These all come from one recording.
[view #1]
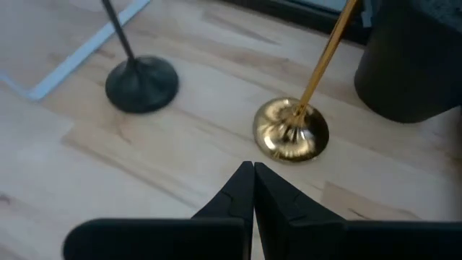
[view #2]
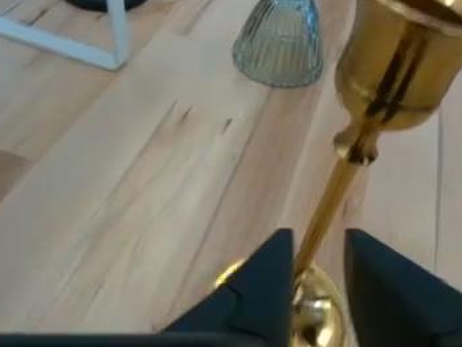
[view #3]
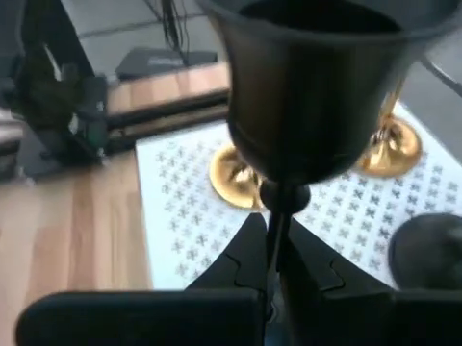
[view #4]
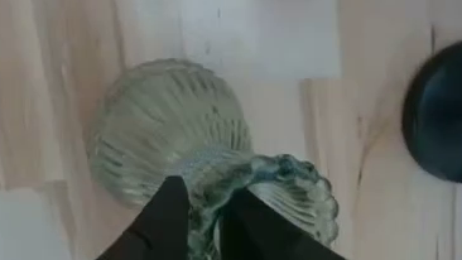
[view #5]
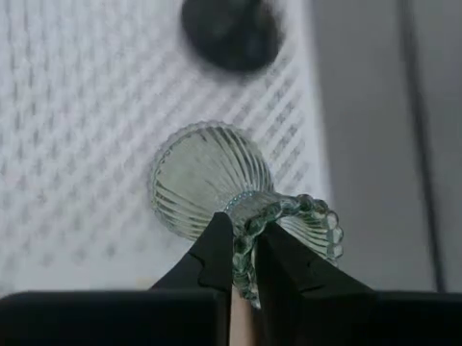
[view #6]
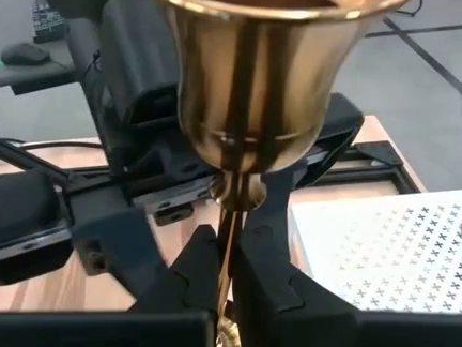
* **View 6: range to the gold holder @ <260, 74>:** 2.4 in
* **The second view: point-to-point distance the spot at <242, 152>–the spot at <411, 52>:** 8.0 in
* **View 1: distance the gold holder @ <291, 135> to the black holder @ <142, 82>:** 5.4 in
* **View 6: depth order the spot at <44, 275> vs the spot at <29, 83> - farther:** The spot at <29, 83>
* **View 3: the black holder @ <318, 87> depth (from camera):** 2.1 in
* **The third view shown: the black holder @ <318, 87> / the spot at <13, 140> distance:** 21.8 in
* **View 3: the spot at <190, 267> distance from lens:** 7.5 in
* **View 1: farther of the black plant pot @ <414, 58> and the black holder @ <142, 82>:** The black holder
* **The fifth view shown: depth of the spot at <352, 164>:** 11.2 in
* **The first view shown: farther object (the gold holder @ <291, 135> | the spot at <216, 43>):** The spot at <216, 43>
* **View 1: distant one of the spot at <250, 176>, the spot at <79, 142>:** The spot at <79, 142>
